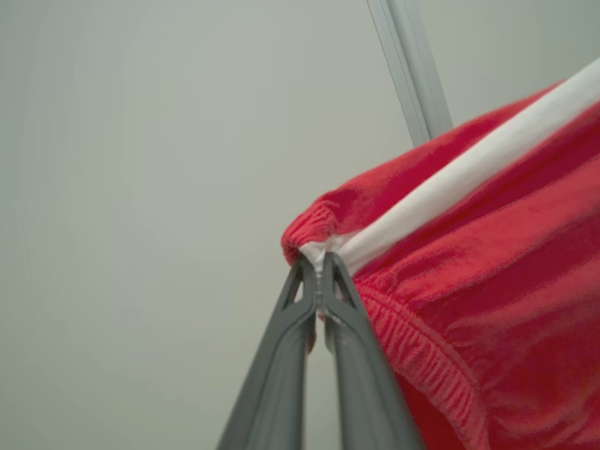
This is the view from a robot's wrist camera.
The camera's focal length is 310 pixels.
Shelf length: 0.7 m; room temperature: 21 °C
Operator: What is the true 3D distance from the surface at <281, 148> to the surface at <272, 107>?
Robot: approximately 2.1in
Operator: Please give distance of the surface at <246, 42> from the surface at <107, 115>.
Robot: approximately 7.2in
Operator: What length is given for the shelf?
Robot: The shelf's length is given as 0.7 m.
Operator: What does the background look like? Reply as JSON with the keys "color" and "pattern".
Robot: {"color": "pale grey", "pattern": "plain"}
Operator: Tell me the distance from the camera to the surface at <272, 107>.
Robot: approximately 15.5in
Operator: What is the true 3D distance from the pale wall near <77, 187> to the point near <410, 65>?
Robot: approximately 17.4in
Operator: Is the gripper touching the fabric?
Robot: Yes, the tips of the gripper are pinching the edge of the fabric.
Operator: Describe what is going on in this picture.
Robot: A grey two-fingered gripper is pinching the gathered edge of a red piece of fabric with a white stripe. The fabric stretches off to the right in front of a plain pale grey background, where a light grey strip runs down from the top.
